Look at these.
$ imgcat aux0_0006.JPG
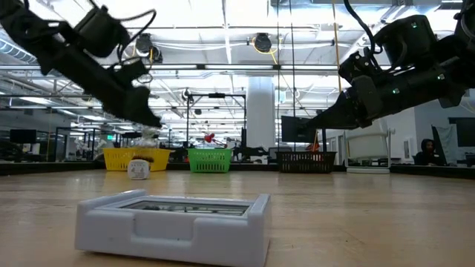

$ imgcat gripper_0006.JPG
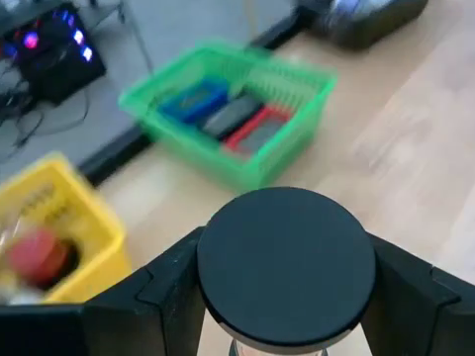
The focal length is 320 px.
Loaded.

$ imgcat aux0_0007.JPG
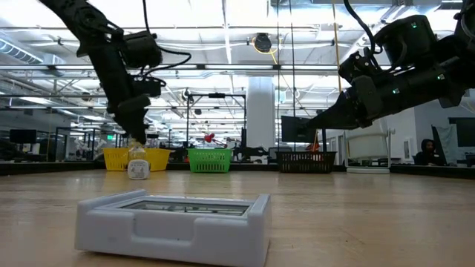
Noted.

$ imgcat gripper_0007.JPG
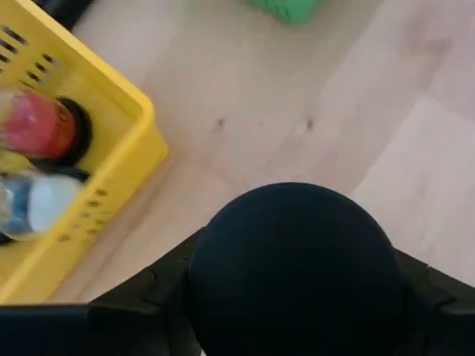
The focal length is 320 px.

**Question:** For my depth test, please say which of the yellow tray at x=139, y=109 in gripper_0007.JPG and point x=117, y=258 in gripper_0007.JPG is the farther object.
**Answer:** point x=117, y=258 in gripper_0007.JPG

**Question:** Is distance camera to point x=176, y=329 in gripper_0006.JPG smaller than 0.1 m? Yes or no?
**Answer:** yes

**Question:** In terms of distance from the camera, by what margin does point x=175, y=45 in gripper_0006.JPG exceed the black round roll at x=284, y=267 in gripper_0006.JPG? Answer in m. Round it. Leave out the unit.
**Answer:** 2.20

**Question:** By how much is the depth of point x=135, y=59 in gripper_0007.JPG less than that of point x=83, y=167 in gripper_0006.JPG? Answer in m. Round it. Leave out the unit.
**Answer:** 0.09

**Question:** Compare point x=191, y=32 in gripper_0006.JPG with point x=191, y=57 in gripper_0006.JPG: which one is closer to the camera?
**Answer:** point x=191, y=57 in gripper_0006.JPG

